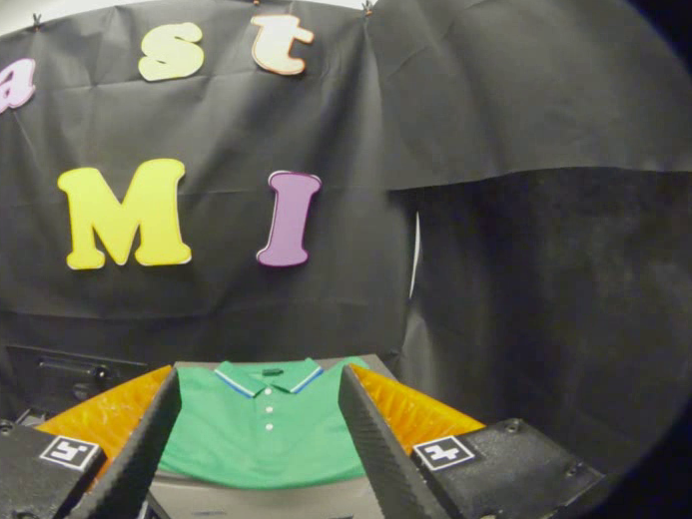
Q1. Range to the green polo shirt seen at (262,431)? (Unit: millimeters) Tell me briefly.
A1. 313 mm or so.

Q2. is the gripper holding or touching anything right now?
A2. It doesn't appear to be gripping anything; the fingers are open, with a green polo shirt lying beyond and between them.

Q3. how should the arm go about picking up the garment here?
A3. Pinch a fold of the fabric gently and lift slowly, keeping clear of the buttons so they don't snag.

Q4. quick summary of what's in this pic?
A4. A gripper with orange fingers and square markers is open over a green polo shirt, in front of a black backdrop with colorful letters on it.

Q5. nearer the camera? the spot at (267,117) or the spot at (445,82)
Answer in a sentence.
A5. The spot at (445,82) is nearer the lens.

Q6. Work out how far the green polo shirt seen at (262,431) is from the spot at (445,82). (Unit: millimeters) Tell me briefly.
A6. Just about 788 mm.

